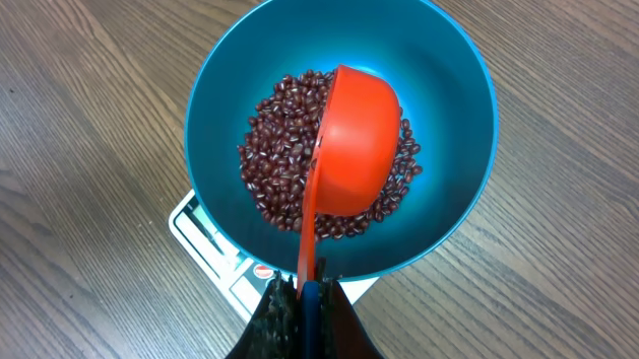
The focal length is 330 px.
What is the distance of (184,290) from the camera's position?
276 millimetres

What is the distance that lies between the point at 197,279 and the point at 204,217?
0.180 feet

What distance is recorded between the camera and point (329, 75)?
0.240 m

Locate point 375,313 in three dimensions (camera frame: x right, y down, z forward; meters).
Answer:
(0.043, 0.103, 0.253)

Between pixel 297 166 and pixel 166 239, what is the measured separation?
0.153 metres

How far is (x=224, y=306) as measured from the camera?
0.885ft

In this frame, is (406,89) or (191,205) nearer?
(406,89)

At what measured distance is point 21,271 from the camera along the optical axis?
0.984ft

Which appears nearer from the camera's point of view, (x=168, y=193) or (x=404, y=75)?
(x=404, y=75)

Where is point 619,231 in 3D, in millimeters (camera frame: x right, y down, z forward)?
(218, 38, 240)

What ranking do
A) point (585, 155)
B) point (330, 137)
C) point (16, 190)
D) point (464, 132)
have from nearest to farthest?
point (330, 137)
point (464, 132)
point (585, 155)
point (16, 190)

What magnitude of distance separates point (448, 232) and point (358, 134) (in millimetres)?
66

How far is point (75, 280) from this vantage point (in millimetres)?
291

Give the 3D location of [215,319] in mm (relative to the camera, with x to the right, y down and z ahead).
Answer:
(-85, 115, 269)

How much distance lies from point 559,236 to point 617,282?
0.046 meters

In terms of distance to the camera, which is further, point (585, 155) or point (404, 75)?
point (585, 155)

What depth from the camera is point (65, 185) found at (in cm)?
30.8

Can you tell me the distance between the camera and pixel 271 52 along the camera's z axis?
0.726 ft

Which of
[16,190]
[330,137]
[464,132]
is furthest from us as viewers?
[16,190]

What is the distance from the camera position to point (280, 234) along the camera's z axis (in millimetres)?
210

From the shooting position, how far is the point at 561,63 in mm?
265

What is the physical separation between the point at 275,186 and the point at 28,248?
266 mm

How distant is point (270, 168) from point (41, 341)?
0.886ft
